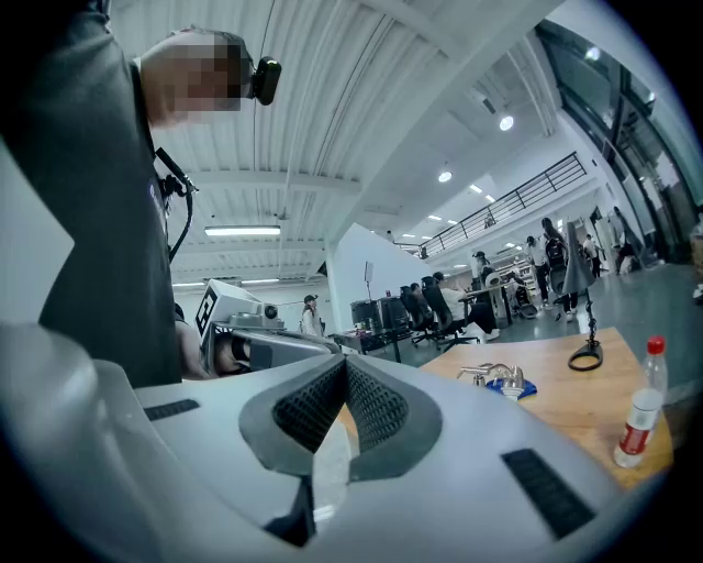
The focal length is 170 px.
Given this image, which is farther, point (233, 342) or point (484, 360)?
point (484, 360)

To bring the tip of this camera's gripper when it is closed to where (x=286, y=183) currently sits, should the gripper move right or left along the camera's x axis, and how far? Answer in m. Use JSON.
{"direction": "left", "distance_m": 0.770}

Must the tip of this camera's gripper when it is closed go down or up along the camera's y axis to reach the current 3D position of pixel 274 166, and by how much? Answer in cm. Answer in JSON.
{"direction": "up", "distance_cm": 141.3}

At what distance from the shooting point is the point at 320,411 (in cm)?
7.8

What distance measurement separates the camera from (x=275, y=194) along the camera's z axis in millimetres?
2155

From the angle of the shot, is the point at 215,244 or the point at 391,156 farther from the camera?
the point at 215,244

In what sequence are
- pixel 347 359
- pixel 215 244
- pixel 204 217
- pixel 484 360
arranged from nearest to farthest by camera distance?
pixel 347 359, pixel 484 360, pixel 204 217, pixel 215 244

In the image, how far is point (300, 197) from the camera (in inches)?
92.26

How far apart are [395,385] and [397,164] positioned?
2.204 meters

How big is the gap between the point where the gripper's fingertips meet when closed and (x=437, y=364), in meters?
0.967

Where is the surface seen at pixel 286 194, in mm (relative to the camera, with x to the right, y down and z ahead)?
(-804, -1072, 1888)

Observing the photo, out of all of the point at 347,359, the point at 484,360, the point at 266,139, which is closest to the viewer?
the point at 347,359

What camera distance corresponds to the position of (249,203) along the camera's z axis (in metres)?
2.213

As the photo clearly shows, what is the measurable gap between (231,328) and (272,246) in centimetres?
384.1

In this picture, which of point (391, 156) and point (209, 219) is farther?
point (209, 219)

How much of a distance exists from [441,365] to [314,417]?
3.175ft

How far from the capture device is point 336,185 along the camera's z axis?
2052 mm

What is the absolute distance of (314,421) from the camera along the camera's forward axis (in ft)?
0.240

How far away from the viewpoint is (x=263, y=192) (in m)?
2.071

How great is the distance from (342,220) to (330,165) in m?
1.093

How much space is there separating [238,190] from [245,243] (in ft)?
5.456

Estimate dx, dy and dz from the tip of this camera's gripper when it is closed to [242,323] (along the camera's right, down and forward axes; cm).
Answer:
(-10.6, -0.6, 4.7)

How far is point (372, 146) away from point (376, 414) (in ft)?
7.473

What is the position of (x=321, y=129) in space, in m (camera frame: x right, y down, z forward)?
(-0.292, -1.525, 1.340)

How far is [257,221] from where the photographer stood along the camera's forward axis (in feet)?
8.835

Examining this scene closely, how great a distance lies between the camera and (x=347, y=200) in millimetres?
2506

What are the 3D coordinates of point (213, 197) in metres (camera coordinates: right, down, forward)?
(-1.960, -1.176, 1.851)
